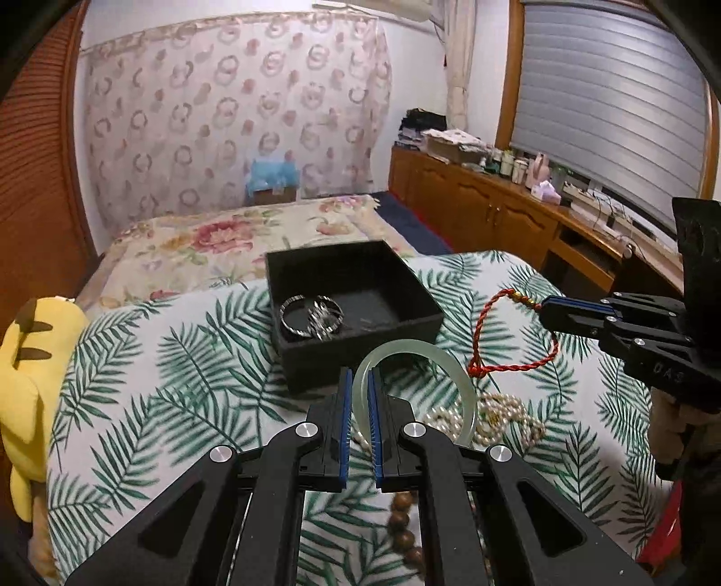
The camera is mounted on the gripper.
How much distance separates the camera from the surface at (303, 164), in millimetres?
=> approx. 1858 mm
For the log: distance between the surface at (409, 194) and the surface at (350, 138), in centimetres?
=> approx. 64.1 cm
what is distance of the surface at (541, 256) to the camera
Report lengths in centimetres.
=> approx. 113.7 cm
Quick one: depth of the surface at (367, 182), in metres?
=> approx. 2.117 m
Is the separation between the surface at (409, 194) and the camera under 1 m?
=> nope
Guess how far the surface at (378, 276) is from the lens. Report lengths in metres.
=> approx. 0.309 m
